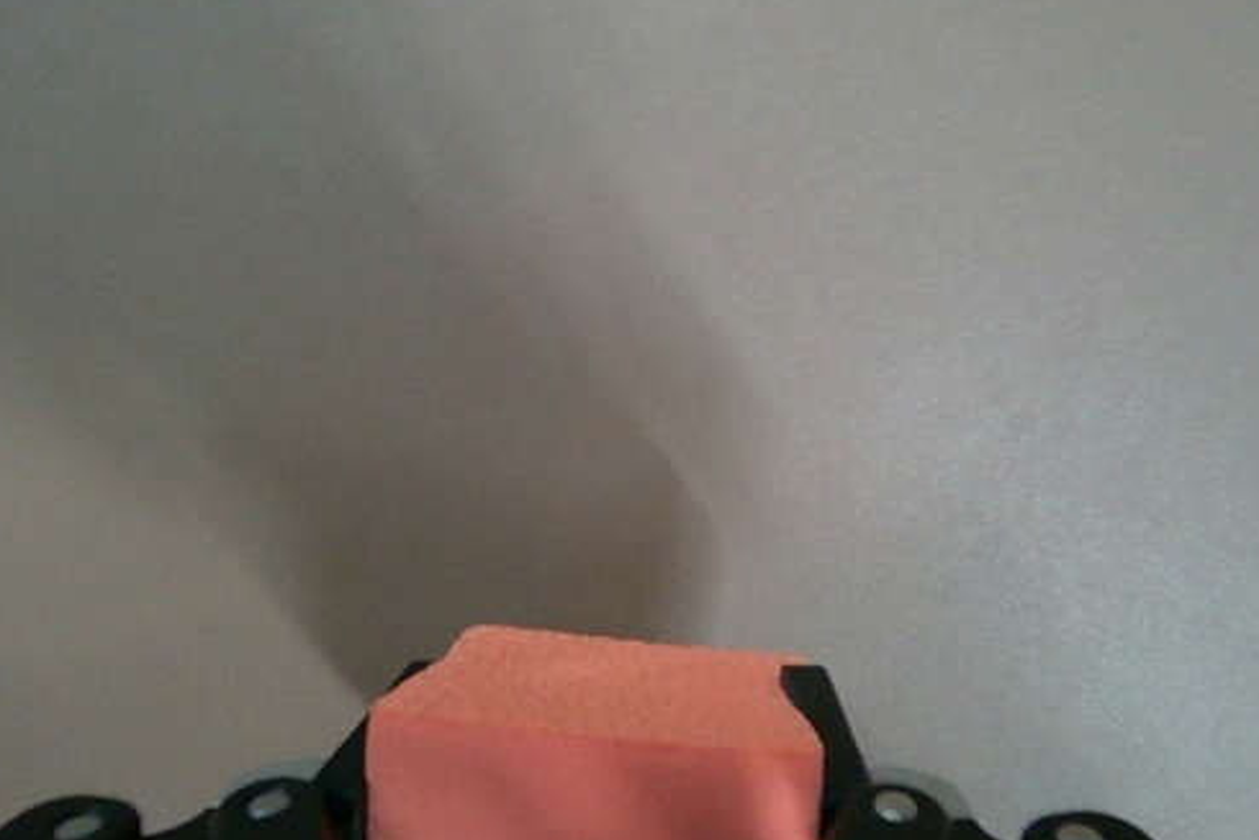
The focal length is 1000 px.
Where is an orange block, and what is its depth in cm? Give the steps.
Location: (594, 805)
Edges: (371, 797), (817, 817)
Size in pixels = √((817 − 371)² + (817 − 797)²) = 446 px
Real size ≈ 5.5 cm
Depth = focal length × real size / size in pixels = 1000 × 5.5 / 446 = 12.3 cm
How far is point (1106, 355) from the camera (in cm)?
20.1
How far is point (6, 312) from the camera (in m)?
0.203
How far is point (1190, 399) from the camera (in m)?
0.202
